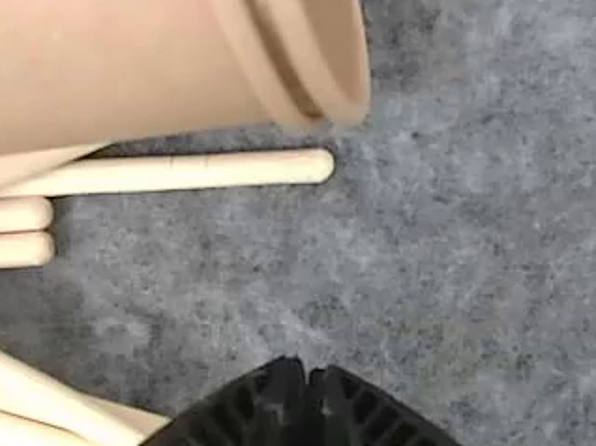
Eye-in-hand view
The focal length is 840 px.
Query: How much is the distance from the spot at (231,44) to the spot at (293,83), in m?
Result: 0.012 metres.
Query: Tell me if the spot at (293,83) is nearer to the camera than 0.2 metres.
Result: Yes.
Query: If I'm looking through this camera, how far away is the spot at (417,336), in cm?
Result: 13.8 centimetres.
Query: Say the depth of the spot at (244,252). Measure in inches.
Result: 5.6 inches.
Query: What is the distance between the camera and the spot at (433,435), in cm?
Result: 10.7 centimetres.
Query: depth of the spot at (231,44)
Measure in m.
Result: 0.087 metres.
